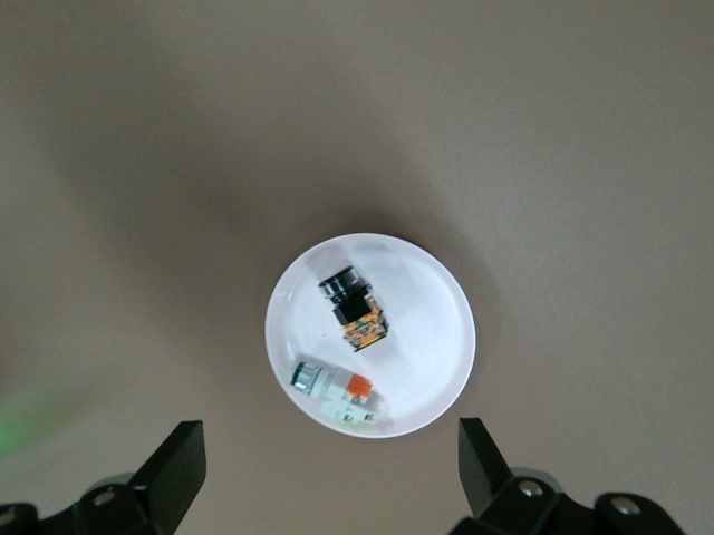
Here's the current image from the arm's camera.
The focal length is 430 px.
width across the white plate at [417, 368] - 186 mm.
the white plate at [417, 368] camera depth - 381 mm.
